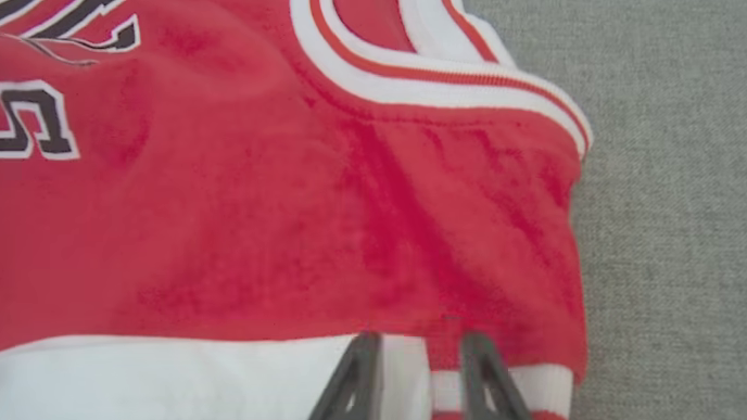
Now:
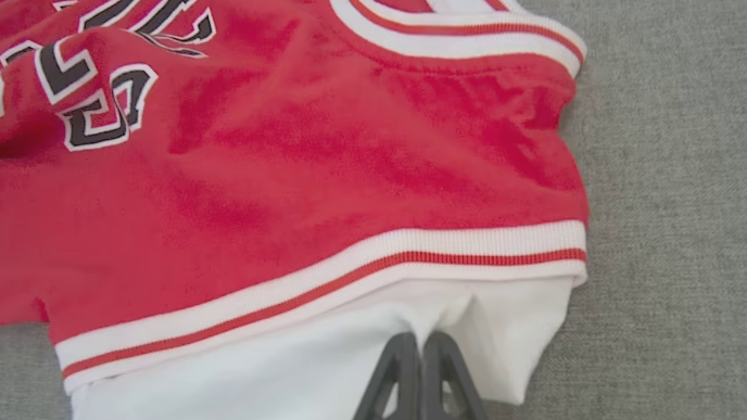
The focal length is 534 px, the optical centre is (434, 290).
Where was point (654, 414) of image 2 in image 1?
out of view
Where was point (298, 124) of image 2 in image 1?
[234, 196]
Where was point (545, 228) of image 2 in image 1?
[560, 378]
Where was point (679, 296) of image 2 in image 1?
out of view
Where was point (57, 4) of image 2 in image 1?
out of view
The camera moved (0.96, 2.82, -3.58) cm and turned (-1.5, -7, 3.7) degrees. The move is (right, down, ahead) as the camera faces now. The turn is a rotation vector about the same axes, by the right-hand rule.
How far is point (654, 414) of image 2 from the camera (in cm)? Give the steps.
Same point in image 1: out of view, so can't triangulate
Depth: about 12.6 cm
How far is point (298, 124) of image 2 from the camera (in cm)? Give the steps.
Same point in image 1: (234, 196)
Lens distortion: small
Without the rotation = (234, 196) rotated by (1.5, 7, -3.7) degrees = (299, 196)
Parallax in y = 196 - 124 = 72 px
Pixels from centre = 196 - 290 = -94 px
Depth = (focal length * move down - pixels from centre * move ahead) / parallax = (534 * 2.82 - (-94) * (-3.58)) / 72 = (1505.88 - 336.52) / 72 = 1169.36 / 72 = 16.2 cm
